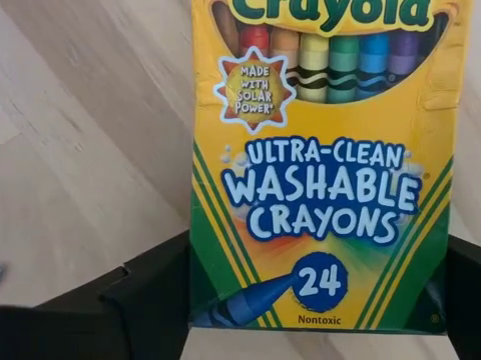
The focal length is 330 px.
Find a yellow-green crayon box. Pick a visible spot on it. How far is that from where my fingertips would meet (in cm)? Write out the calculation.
Where the fingertips would meet: pixel (315, 236), depth ≈ 10.9 cm
Yellow-green crayon box: pixel (331, 74), depth ≈ 8.2 cm
Ahead = object depth - fingertip depth = 8.2 - 10.9 = -2.7 cm
Right of the fingertips ≈ 0.1 cm
Down from the fingertips ≈ -4.6 cm
Straight-line distance = √(ahead² + right² + down²) = √((-2.7)² + 0.1² + (-4.6)²) = 5.3 cm
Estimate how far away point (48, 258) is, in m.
0.11
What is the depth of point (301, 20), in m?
0.08
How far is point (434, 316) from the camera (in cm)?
8.6
